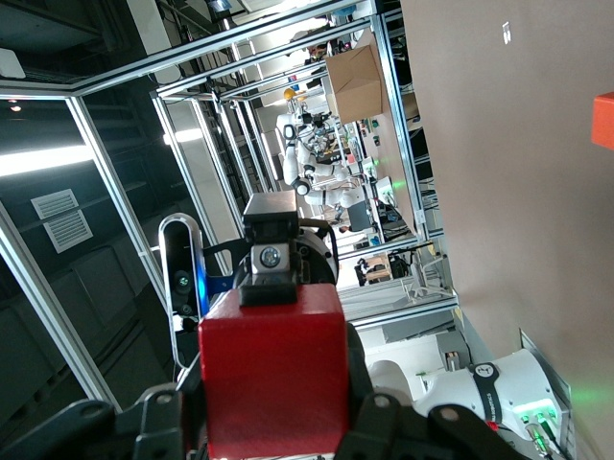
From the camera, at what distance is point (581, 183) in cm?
50.6

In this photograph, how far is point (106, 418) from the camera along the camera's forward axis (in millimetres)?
108

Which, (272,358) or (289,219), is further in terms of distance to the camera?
(289,219)

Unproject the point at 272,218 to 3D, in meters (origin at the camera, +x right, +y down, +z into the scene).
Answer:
(-0.018, -0.007, 0.185)

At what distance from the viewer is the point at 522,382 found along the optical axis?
76.9 cm

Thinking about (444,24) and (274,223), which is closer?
(274,223)

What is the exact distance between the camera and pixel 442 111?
103.9 centimetres

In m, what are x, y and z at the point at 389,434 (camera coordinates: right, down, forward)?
(0.021, 0.054, 0.097)

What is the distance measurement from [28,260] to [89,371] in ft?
1.15

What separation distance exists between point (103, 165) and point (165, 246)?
1.28 meters

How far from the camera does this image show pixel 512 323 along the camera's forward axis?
91.7 centimetres

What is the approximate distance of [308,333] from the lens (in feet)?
0.41

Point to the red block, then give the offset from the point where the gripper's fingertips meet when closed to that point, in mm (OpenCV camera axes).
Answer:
(271, 364), offset (-2, -14, -37)

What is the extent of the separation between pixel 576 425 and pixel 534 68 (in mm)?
666

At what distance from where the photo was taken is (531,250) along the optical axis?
0.71 meters

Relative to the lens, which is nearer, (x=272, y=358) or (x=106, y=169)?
(x=272, y=358)

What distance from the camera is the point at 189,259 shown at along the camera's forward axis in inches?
11.22

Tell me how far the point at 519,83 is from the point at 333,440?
657 mm
